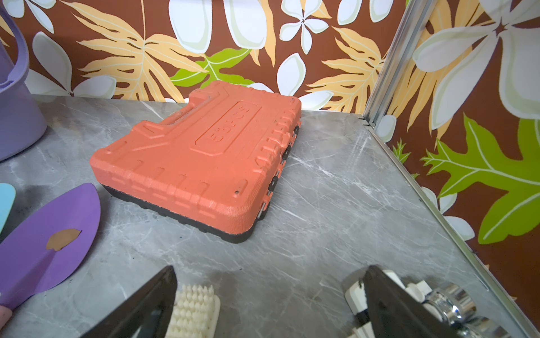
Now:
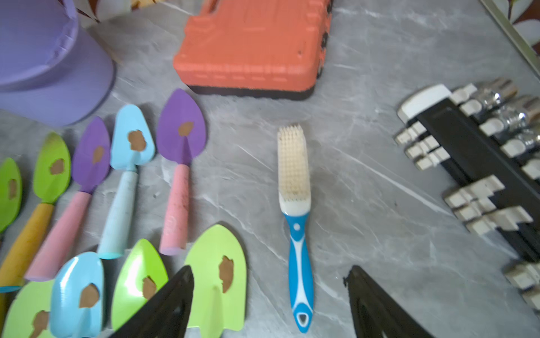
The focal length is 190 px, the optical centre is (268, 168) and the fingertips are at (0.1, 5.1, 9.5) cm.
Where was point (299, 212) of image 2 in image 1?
out of view
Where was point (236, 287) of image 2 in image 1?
out of view
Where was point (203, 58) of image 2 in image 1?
[128, 163]
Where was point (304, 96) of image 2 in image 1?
[237, 240]
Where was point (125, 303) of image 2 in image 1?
out of view
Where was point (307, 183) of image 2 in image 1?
out of view
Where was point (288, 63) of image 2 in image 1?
[219, 199]
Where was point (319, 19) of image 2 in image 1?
[269, 164]
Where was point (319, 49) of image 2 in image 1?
[264, 192]
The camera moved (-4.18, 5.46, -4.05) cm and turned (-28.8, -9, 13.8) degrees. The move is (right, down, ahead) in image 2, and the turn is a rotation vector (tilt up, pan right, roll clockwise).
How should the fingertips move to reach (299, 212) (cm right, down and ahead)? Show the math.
Match in image 1: out of view, so can't triangulate
Depth ≈ 20.2 cm
Right of the camera ≈ 3.3 cm
Down from the camera ≈ 4.4 cm
From the fingertips = (right, down, depth) - fingertips = (3.3, 4.4, 20.2) - (0.1, 5.1, 9.5) = (3.2, -0.7, 10.7) cm
Between the fingers? no
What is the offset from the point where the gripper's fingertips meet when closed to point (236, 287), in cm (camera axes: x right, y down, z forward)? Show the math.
Match in image 1: out of view, so can't triangulate
Depth ≈ 19.9 cm
Right of the camera ≈ -3.3 cm
Down from the camera ≈ 11.7 cm
From the fingertips = (right, down, depth) - fingertips = (-3.3, 11.7, 19.9) - (0.1, 5.1, 9.5) = (-3.4, 6.6, 10.4) cm
Between the fingers? no
